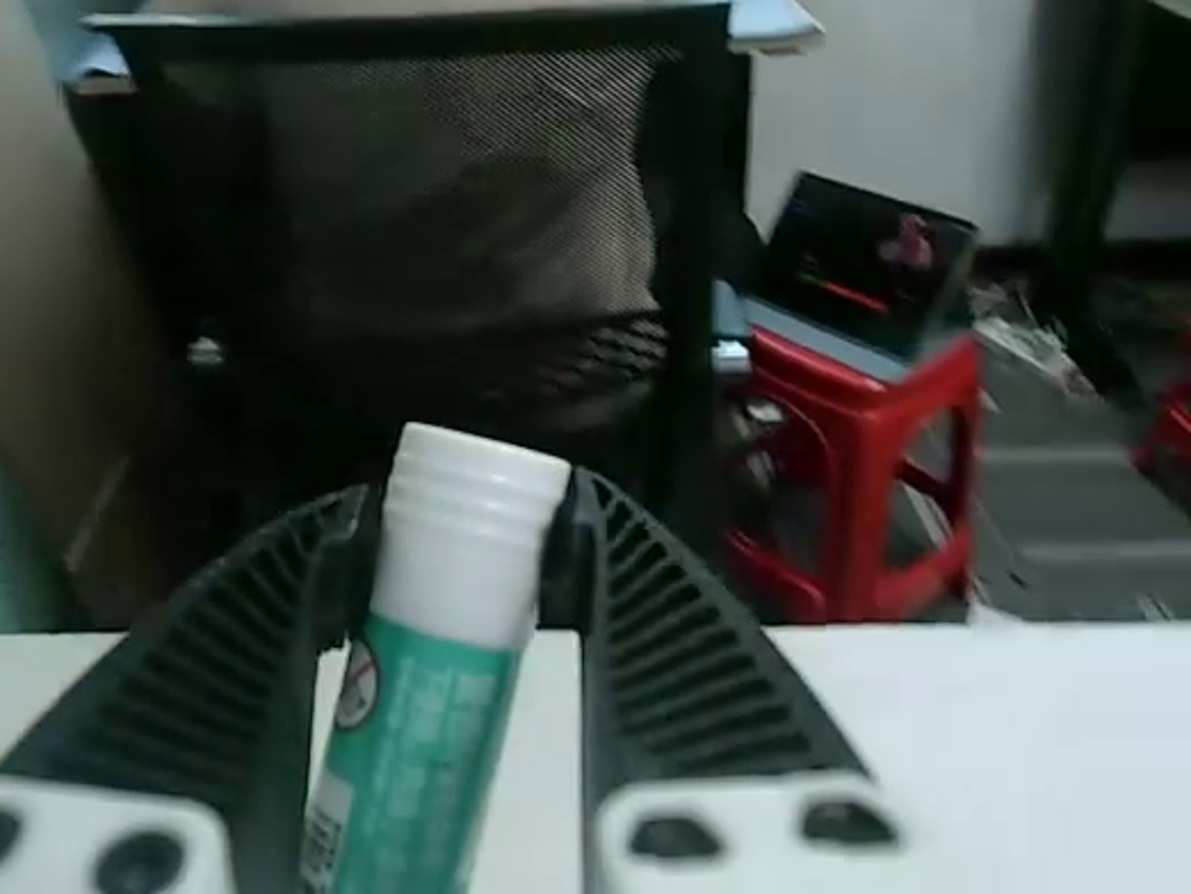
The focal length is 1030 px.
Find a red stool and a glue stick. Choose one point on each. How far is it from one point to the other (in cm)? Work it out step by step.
Red stool: pixel (849, 427), depth ~ 130.6 cm
Glue stick: pixel (398, 803), depth ~ 12.1 cm
Offset in the image plane ~ 47.4 cm
Depth offset = 130.6 - 12.1 = 118.5 cm
Straight-line distance = sqrt(offset in the image plane**2 + depth offset**2) = sqrt(47.4**2 + 118.5**2) = 127.6 cm
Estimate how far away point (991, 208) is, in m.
2.496
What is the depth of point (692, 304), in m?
0.858
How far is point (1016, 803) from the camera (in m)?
0.463
